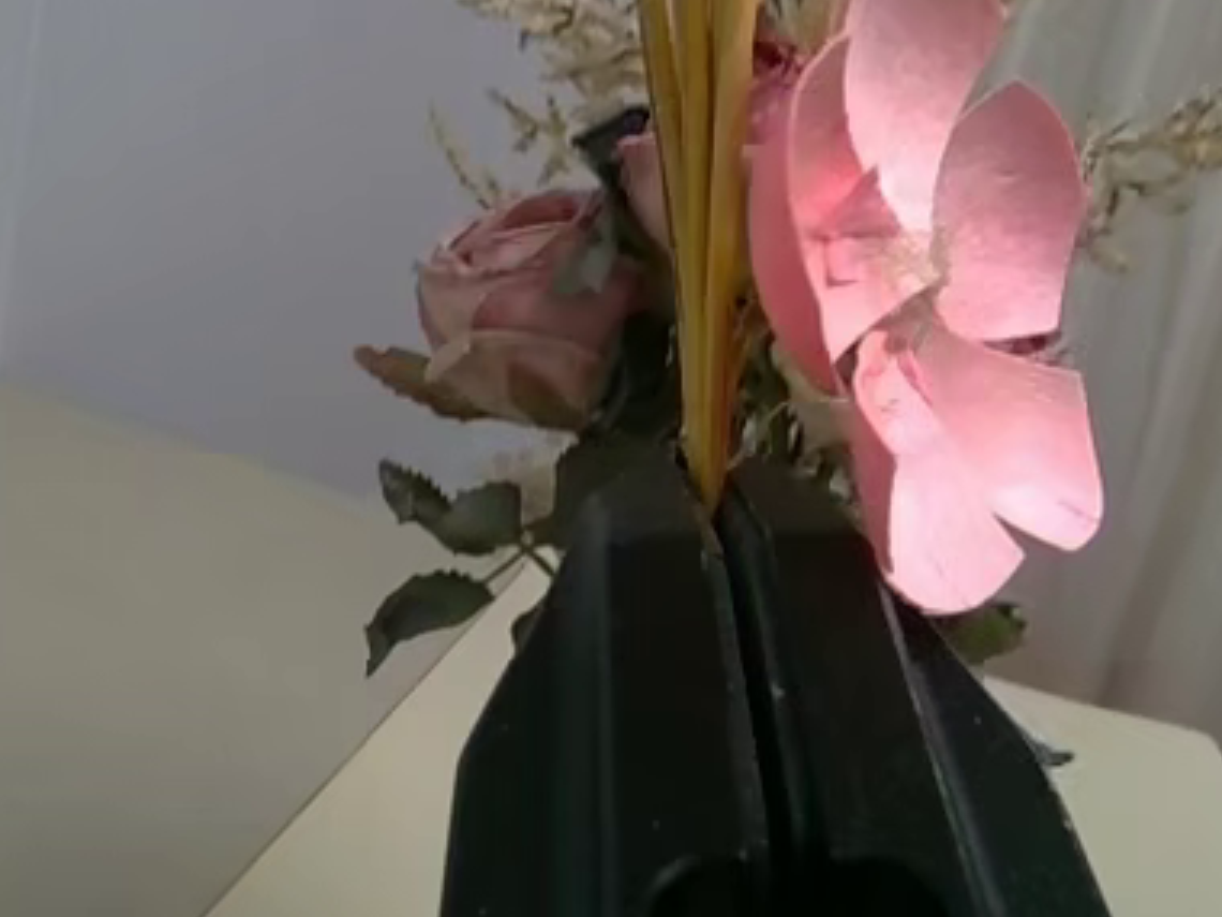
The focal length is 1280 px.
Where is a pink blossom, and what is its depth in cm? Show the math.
Pixel: (918, 210)
Edge pixels: (833, 41), (1064, 544)
Size in pixels = sqrt((1064 - 833)**2 + (544 - 41)**2) = 554 px
True size ~ 4.1 cm
Depth = focal length * true size / size in pixels = 1280 * 4.1 / 554 = 9.5 cm
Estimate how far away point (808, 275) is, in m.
0.088
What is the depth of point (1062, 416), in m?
0.100
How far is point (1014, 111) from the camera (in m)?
0.106
